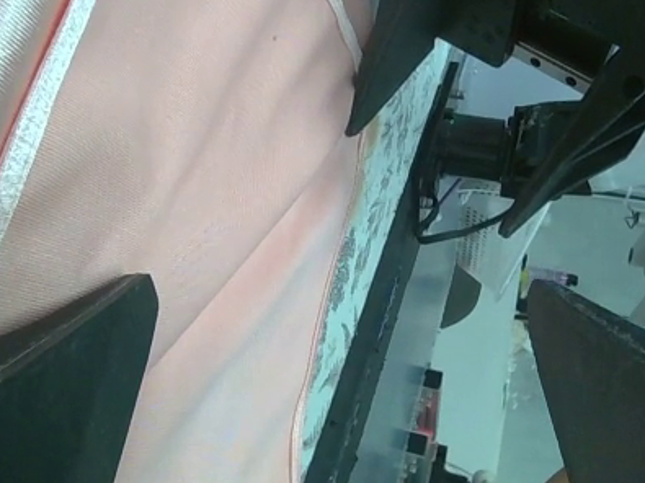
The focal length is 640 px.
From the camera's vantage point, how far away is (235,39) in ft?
0.60

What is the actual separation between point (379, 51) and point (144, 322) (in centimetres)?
18.8

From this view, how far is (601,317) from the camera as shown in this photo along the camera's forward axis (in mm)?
113

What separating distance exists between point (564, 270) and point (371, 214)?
9.308ft

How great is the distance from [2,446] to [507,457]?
2.87m

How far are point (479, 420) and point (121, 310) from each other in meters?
2.63

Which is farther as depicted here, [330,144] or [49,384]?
[330,144]

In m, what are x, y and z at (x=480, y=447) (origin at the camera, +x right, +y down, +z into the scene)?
(0.628, 0.815, 2.540)

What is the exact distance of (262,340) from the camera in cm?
24.8

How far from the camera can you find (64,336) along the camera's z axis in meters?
0.11

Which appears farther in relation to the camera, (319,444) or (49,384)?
(319,444)

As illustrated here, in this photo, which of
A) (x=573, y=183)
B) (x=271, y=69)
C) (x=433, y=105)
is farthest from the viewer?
(x=433, y=105)

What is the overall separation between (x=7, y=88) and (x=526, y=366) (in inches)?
114.33

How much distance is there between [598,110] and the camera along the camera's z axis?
24.8 cm

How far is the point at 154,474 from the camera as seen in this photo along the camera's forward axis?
0.18 m

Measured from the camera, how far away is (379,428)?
0.60 m

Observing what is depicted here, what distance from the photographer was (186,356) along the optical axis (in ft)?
0.63

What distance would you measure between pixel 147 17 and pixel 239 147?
0.06m

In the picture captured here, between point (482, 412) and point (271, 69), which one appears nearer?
point (271, 69)

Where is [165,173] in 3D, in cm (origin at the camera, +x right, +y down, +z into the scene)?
(-3.9, -1.7, 16.1)

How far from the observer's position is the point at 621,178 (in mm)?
539

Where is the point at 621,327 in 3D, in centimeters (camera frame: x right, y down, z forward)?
(5.1, 1.5, 10.8)

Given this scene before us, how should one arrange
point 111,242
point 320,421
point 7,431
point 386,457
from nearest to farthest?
point 7,431 < point 111,242 < point 320,421 < point 386,457
